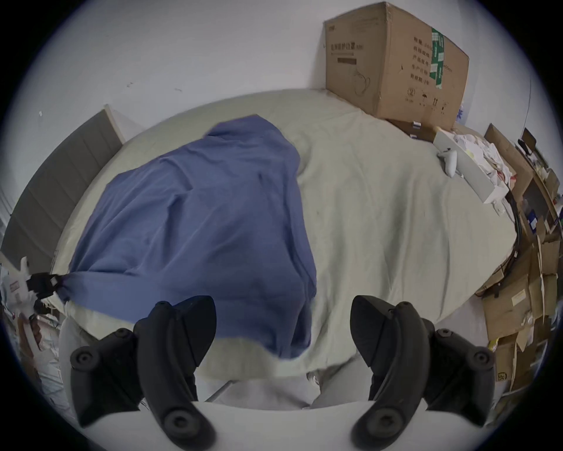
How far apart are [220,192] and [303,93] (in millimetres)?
779

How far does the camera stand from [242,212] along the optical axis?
0.24 metres

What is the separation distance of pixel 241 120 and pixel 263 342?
45.9 centimetres

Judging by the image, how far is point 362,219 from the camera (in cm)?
21.3

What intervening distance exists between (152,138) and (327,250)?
0.89 meters

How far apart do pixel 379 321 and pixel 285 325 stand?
0.11m

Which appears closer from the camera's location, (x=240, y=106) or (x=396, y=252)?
(x=396, y=252)

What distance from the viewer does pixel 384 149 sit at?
31.9 centimetres

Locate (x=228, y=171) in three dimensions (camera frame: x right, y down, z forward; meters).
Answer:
(-0.096, -0.099, 0.280)

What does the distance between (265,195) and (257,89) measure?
3.162 ft

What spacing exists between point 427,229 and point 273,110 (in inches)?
22.96

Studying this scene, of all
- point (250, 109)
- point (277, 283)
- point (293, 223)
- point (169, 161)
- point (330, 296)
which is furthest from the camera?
point (250, 109)

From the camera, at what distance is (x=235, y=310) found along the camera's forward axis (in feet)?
0.55

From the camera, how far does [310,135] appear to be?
0.36 meters

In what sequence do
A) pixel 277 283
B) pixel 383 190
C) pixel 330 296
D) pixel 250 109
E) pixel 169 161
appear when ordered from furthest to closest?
pixel 250 109
pixel 169 161
pixel 383 190
pixel 277 283
pixel 330 296

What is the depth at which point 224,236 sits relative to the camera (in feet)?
0.72

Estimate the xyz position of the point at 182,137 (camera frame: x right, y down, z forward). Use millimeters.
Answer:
(-345, -306, 462)

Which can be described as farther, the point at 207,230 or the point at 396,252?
the point at 207,230

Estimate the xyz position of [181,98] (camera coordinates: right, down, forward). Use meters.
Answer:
(-0.631, -0.807, 0.727)

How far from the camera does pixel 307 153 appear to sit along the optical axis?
0.31 metres

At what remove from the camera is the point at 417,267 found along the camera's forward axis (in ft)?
0.54

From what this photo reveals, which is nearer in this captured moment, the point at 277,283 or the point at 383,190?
the point at 277,283

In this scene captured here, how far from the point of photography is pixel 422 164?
11.37 inches
